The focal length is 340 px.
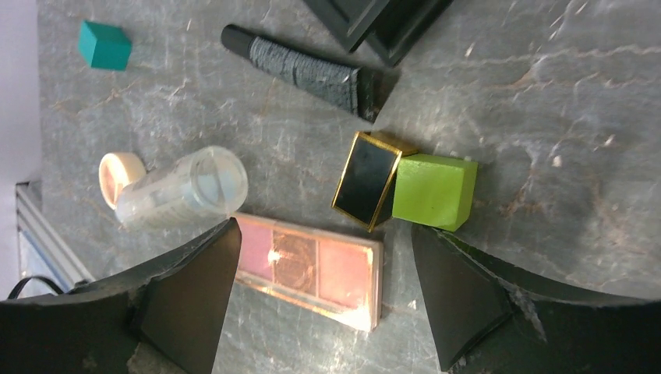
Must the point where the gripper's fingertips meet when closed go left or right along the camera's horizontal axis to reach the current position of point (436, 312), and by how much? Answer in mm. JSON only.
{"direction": "right", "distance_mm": 39}

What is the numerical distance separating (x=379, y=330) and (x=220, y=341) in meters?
0.145

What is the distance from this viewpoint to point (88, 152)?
33.8 cm

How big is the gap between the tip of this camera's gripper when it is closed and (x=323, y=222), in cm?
3.7

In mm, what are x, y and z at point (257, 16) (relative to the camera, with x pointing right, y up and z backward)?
(-40, 97, -189)

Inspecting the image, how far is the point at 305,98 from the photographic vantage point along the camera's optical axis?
180 mm

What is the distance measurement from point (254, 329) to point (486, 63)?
8.42 inches

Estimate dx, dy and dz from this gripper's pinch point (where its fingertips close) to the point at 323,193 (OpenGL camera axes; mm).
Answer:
(-2, 14, -34)

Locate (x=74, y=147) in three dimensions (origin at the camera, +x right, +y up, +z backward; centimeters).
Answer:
(-27.1, 4.3, -35.5)

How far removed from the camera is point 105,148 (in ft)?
1.036

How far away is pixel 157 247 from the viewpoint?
292 mm

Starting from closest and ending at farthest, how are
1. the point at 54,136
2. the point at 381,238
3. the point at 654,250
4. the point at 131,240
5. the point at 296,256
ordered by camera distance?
1. the point at 654,250
2. the point at 381,238
3. the point at 296,256
4. the point at 131,240
5. the point at 54,136

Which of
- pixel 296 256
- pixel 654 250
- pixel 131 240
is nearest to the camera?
pixel 654 250

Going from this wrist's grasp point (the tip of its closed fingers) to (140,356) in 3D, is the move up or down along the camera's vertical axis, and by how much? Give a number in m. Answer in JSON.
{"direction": "down", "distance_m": 0.019}

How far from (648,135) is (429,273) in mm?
84

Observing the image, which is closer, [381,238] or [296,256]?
[381,238]

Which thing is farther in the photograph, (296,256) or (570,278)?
(296,256)

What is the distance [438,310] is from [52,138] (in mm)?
457

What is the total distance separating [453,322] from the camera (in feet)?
0.331

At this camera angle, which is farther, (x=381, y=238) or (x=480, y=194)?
(x=381, y=238)

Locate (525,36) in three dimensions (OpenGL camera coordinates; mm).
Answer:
(72, 55, -122)

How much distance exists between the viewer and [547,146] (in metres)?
0.123

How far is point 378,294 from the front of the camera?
6.61 inches

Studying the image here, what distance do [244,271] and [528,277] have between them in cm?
17.6

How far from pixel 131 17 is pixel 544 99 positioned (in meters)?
0.287

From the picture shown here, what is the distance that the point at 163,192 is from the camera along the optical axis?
0.657 feet

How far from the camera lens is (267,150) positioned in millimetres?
201
